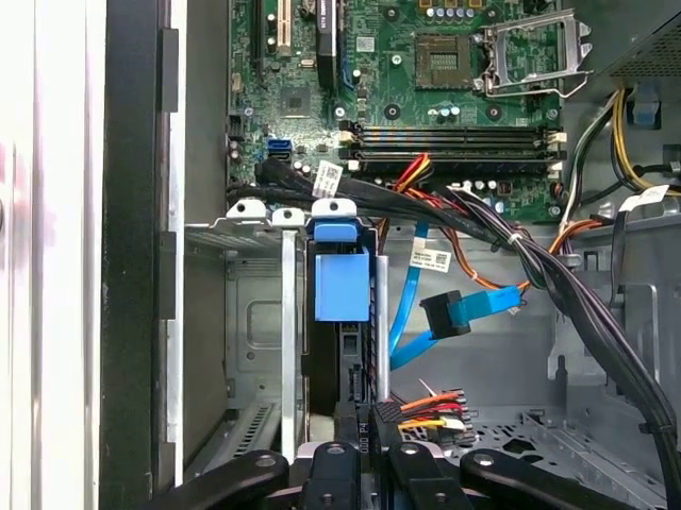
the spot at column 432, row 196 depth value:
0.260 m
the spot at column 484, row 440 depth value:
0.283 m
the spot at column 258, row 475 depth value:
0.101 m
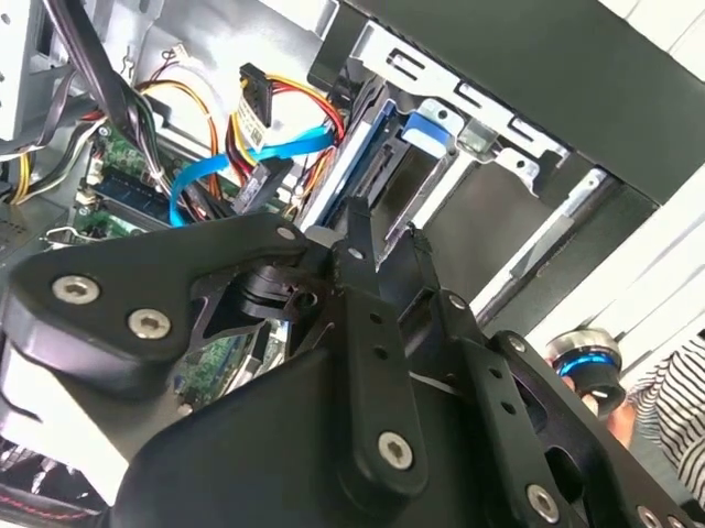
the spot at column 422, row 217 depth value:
0.181 m
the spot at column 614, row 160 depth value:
0.146 m
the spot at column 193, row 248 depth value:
0.088 m
